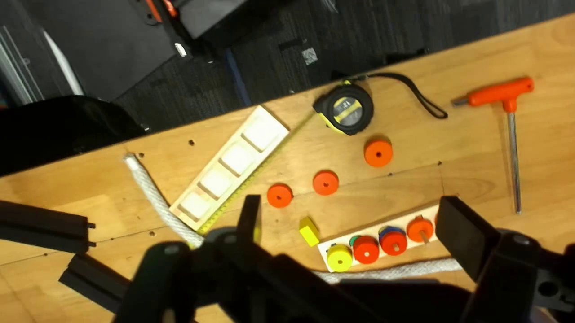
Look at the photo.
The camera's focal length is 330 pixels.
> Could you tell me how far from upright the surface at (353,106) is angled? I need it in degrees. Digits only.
86
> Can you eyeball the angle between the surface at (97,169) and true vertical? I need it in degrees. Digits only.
90
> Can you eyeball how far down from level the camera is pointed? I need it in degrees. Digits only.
70
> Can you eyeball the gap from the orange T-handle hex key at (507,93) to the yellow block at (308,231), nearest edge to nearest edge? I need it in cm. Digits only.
24.6
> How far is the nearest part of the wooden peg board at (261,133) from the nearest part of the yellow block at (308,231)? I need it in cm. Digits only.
10.4
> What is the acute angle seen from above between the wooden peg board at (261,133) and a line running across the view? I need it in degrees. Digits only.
48
